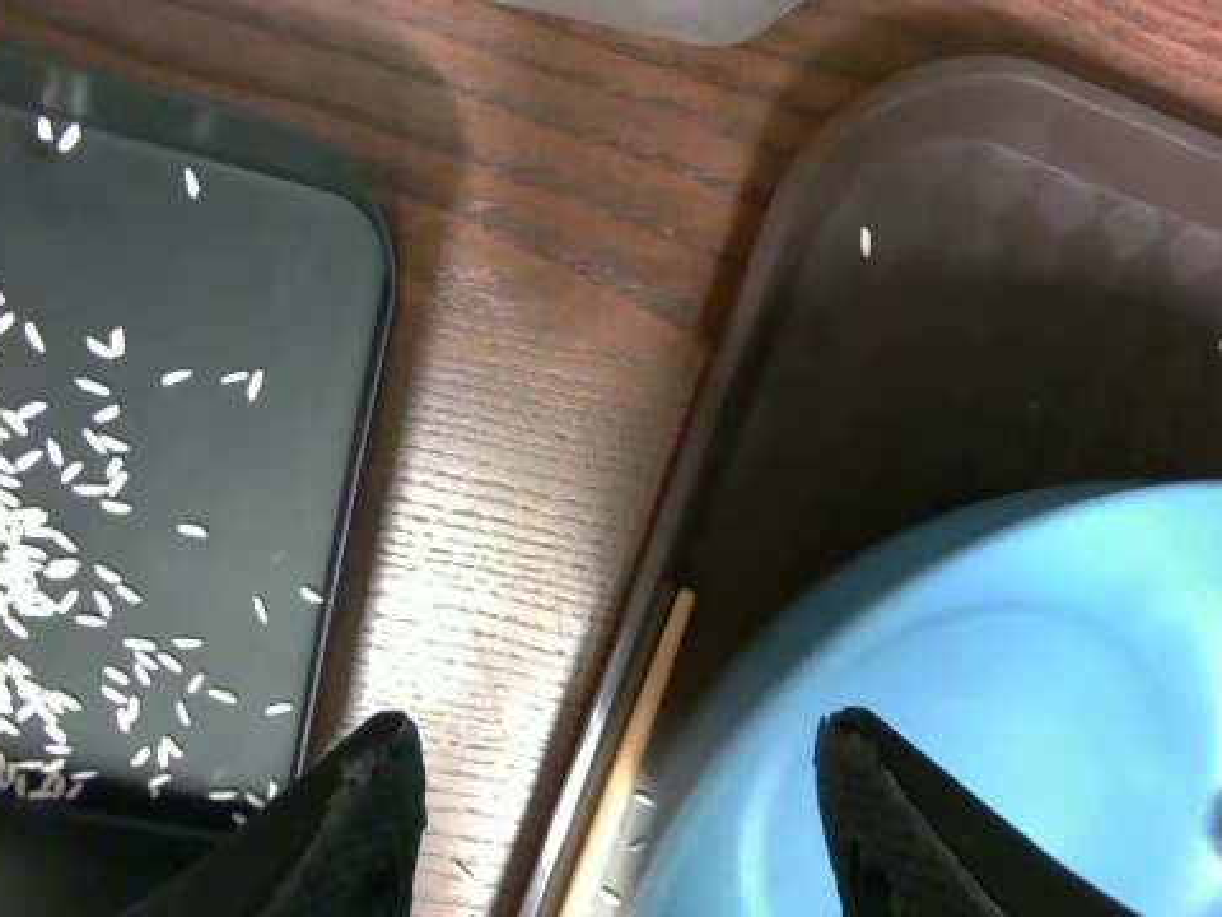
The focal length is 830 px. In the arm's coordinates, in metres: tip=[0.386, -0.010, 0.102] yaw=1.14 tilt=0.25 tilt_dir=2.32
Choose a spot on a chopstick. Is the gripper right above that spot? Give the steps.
Chopstick: at (635, 734)
Spot straight below the gripper: (574, 496)
Offset right in the picture ≈ 0.016 m
Offset up in the picture ≈ -0.063 m
Picture right, in the arm's axes = (cos(yaw), sin(yaw)) = (cos(1.14), sin(1.14)) = (0.418, 0.909)
Picture up, in the arm's axes = (-sin(yaw), cos(yaw)) = (-0.909, 0.418)
Move = offset right × picture right + offset up × picture up = 0.016 × (0.418, 0.909) + (-0.063) × (-0.909, 0.418) = (0.064, -0.012) m
New position = tip + move = (0.386, -0.010) + (0.064, -0.012) = (0.450, -0.022) m
Length of the move = √(0.064² + (-0.012)²) = 0.065 m
Lined up (within 0.02 m)? 0.065 ≥ 0.02, so no
